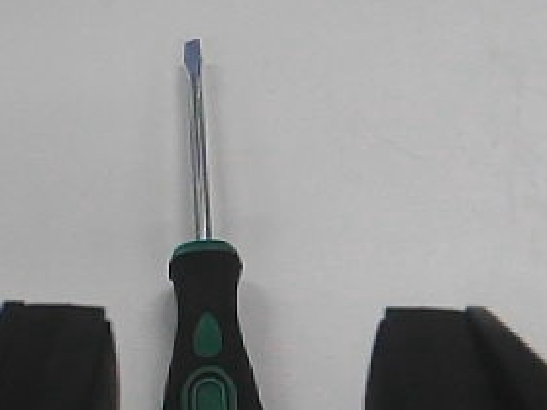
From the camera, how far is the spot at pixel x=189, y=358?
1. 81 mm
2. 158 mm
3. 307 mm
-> 3
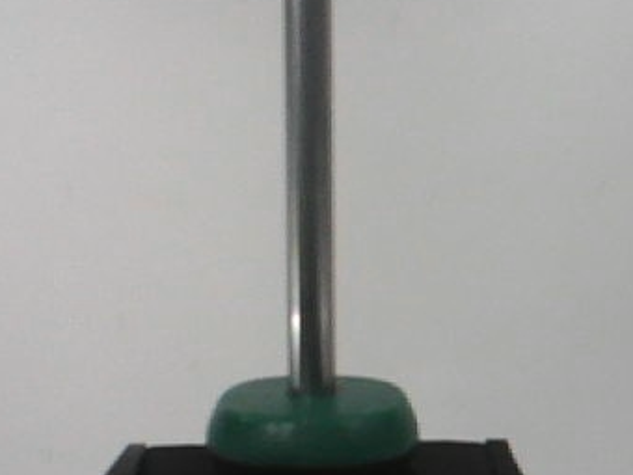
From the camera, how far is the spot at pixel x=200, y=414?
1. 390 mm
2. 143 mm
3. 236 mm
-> 3
